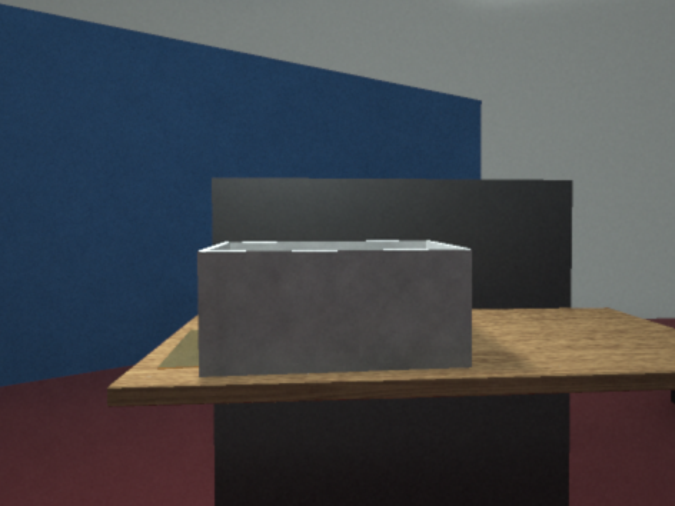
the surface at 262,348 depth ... 29 in
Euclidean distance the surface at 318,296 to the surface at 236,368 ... 6 in
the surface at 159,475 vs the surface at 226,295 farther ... The surface at 159,475
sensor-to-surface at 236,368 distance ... 29 in
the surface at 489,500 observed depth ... 58 in
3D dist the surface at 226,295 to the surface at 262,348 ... 3 in
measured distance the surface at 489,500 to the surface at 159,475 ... 59 in
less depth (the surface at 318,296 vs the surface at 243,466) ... The surface at 318,296
